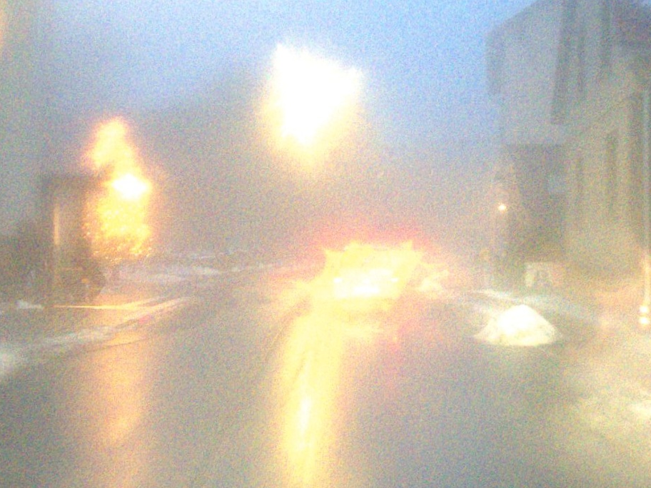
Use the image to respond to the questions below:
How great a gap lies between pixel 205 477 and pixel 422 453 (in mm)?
1651

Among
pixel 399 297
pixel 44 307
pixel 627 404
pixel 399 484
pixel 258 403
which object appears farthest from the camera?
pixel 399 297

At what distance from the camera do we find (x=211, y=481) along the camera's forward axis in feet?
24.9

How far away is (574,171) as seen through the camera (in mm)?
26804

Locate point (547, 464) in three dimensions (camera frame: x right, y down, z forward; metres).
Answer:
(1.51, 1.44, 7.77)

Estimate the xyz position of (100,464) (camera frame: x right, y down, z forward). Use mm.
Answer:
(-1518, 1426, 8039)

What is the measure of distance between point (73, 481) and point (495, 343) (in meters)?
10.5

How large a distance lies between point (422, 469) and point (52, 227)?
16528 millimetres

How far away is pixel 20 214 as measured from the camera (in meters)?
28.6

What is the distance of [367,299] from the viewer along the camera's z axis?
24.8 meters

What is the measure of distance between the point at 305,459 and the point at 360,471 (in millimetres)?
518

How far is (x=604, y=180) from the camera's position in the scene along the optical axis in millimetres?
22603

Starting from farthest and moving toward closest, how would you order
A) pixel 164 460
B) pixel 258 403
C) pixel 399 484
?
pixel 258 403 → pixel 164 460 → pixel 399 484

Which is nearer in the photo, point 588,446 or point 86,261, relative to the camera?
point 588,446

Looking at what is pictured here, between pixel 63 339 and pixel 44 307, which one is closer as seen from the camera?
pixel 63 339

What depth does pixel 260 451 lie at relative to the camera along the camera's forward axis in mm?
8536

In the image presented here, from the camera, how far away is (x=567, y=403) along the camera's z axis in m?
10.7

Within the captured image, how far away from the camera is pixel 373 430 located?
9451mm

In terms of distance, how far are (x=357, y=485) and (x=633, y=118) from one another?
45.1 feet

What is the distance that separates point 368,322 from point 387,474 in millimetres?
17169

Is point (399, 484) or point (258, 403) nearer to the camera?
point (399, 484)

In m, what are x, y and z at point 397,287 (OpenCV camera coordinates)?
(1.57, 0.91, 24.86)

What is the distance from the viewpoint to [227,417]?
1028 cm
